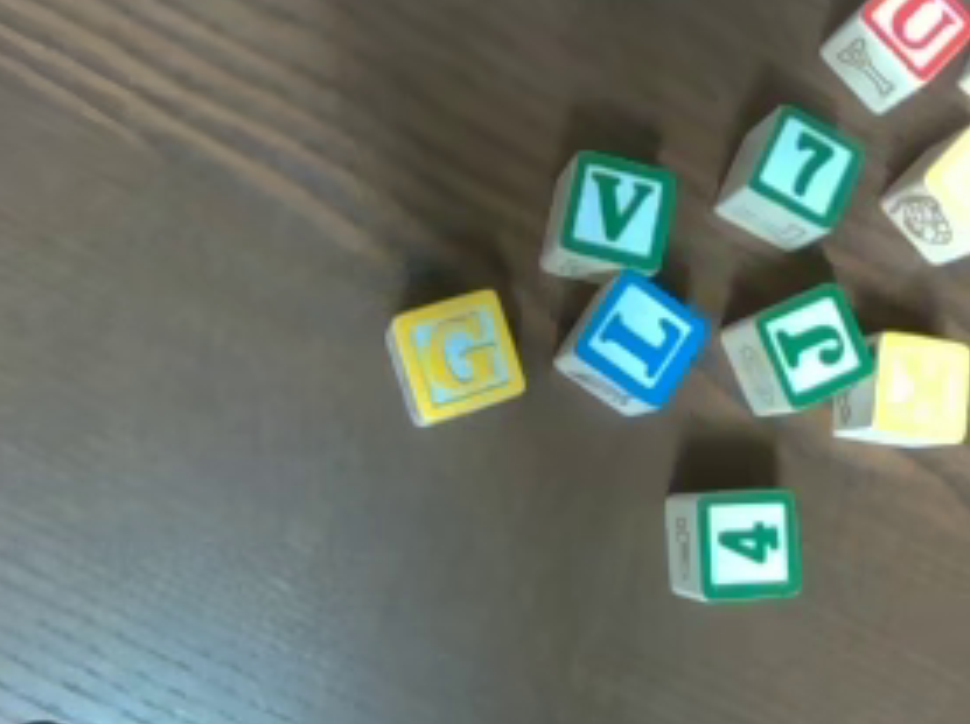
Is a rightward move in the image the correct choice for getting from the block seen at <456, 368> to the yellow cube seen at <964, 194>? -> yes
If the block seen at <456, 368> were spun around to face directly toward the blue-lettered cube seen at <635, 341>, which side of the picture would it be facing, left or right? -> right
From which side should air be blown at the yellow cube seen at <964, 194> to move it away from the photo's middle, right or left? -> left
